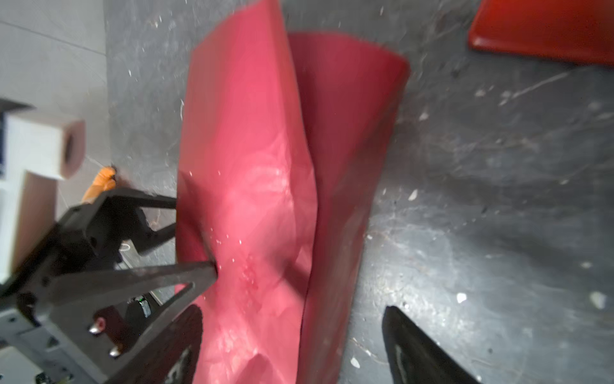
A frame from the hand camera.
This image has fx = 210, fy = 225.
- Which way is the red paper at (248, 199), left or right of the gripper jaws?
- Left
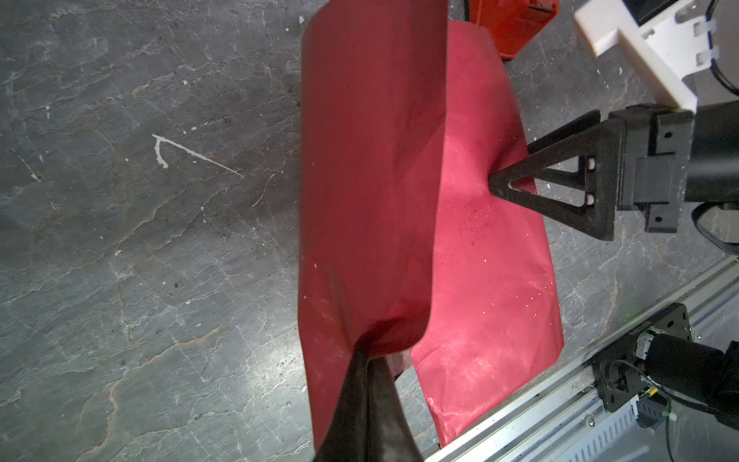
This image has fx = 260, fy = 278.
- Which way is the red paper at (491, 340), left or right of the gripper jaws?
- Right
